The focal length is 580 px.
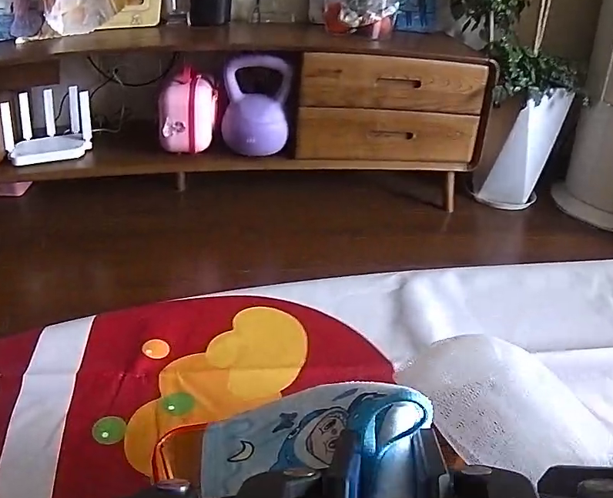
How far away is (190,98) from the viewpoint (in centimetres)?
138.6

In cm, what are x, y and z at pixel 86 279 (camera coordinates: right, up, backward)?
(-51.4, -6.0, -127.5)

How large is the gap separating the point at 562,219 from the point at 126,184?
1311 millimetres

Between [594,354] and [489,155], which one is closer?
[594,354]

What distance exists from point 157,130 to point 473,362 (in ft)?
5.051

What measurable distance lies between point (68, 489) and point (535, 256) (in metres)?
1.423

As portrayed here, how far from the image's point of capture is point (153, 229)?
145.1 centimetres

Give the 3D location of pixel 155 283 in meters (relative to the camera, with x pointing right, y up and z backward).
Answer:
(-0.343, -0.074, -1.280)

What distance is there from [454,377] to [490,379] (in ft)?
0.044

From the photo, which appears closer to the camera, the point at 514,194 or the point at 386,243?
the point at 386,243

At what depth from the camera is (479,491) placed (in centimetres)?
8.9

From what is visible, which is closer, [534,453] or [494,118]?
[534,453]

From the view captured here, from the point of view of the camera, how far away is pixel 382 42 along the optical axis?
1.426 metres

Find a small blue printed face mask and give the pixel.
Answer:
(299, 448)

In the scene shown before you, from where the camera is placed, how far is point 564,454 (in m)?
0.163

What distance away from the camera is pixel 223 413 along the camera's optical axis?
1.074ft

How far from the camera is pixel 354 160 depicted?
58.80 inches

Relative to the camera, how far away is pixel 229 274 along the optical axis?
1.321m

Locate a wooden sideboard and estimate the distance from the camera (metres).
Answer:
(392, 101), 1.418 metres
